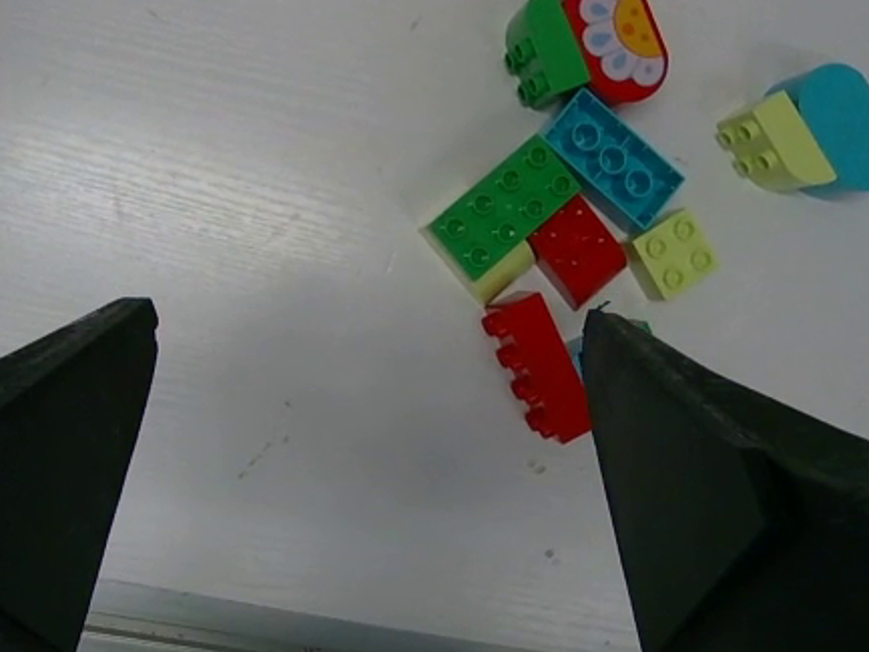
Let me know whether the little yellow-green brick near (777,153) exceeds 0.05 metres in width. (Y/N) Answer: N
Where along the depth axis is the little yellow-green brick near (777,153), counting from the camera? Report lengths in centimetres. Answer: about 35.3 centimetres
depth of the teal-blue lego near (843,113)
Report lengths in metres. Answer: about 0.358 metres
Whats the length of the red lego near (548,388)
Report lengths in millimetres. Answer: about 66 millimetres
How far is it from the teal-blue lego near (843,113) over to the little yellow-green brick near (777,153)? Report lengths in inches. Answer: about 1.5 inches
